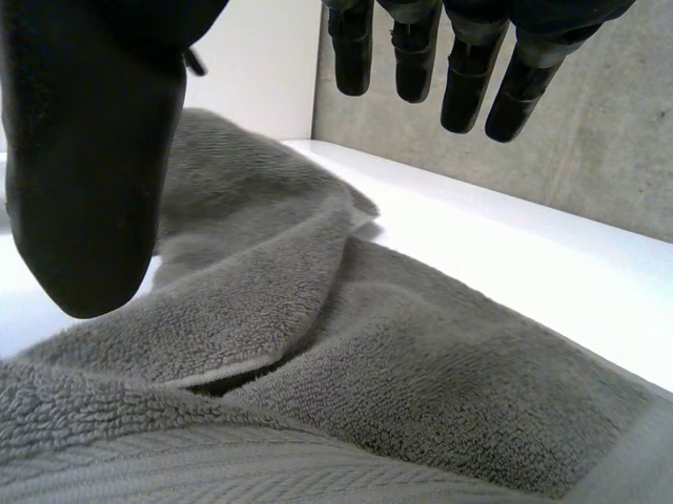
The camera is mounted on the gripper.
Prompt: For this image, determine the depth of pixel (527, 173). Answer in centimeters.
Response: Approx. 65.7 cm

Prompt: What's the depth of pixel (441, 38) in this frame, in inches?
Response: Approx. 28.2 in

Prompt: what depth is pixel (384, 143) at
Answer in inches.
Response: Approx. 34.0 in

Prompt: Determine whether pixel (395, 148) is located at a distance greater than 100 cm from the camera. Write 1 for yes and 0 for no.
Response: 0

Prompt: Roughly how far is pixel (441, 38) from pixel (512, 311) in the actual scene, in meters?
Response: Approx. 0.585 m

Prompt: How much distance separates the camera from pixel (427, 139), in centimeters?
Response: Approx. 78.1 cm

